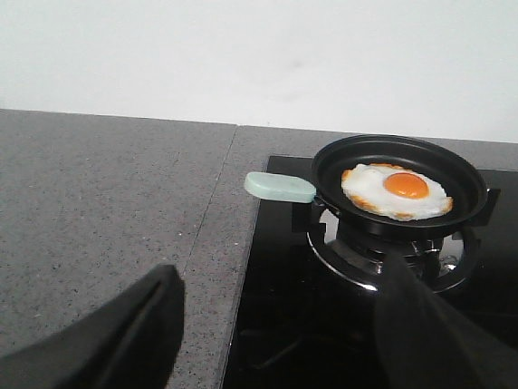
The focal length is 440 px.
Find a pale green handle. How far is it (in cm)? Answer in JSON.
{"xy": [264, 185], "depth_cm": 34.7}
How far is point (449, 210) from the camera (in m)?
0.414
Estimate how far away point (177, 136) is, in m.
0.675
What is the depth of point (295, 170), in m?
0.600
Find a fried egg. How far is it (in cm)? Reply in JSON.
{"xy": [385, 189], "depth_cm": 42.9}
